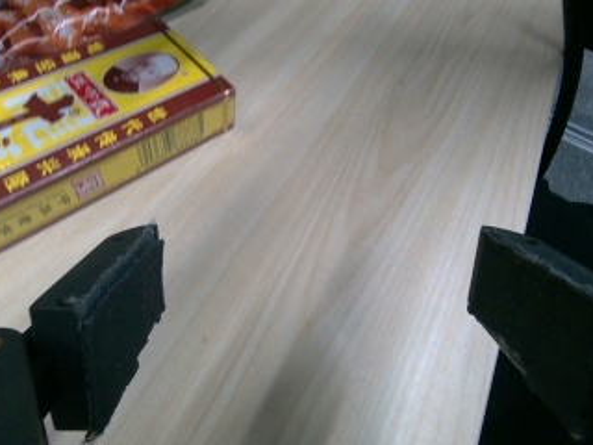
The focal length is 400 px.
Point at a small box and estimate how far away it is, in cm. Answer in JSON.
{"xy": [17, 145], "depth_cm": 14.2}
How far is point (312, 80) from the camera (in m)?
0.21
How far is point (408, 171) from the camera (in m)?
0.19
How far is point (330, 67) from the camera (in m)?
0.22
